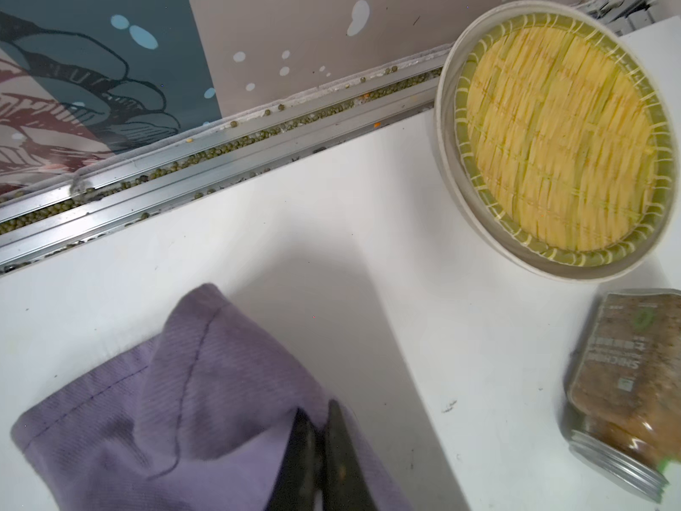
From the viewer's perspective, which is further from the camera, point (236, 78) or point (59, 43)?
point (236, 78)

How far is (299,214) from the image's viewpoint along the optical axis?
192 mm

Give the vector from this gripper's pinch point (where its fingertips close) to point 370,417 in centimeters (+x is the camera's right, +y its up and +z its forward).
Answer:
(2.7, -4.9, 9.3)

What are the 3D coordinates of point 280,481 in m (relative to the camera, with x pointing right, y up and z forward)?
(-0.014, -0.047, 0.064)

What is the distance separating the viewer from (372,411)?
18.9 centimetres

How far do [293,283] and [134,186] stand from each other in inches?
5.93

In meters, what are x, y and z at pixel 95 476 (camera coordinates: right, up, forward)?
(-0.130, -0.110, 0.143)

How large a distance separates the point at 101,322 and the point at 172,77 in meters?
0.148

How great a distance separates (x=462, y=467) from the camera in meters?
0.200

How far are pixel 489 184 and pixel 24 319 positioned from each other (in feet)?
0.968

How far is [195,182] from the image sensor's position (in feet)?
0.724

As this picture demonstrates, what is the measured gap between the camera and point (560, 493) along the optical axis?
215 millimetres

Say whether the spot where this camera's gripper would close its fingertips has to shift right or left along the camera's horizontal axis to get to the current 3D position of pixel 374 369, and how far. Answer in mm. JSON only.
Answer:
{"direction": "right", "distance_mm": 30}

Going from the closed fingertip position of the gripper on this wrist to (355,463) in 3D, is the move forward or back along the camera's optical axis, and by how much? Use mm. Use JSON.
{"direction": "back", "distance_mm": 26}

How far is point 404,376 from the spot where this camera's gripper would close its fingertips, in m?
0.116

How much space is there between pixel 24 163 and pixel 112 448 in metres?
0.182

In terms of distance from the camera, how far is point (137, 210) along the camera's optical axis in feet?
0.651

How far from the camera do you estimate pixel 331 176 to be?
0.200 m

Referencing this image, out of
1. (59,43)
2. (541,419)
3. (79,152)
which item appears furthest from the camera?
(541,419)

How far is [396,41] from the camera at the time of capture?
25.1 centimetres

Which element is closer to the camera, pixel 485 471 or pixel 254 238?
pixel 254 238

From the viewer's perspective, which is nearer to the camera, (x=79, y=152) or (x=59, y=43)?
(x=59, y=43)

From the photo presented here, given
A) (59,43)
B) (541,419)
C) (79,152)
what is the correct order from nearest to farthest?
(59,43) < (79,152) < (541,419)

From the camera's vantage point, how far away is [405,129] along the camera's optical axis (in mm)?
219

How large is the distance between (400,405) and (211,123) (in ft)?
0.812

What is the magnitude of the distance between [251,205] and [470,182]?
14.5 cm

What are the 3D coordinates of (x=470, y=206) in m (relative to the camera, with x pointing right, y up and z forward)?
(0.086, 0.031, 0.200)
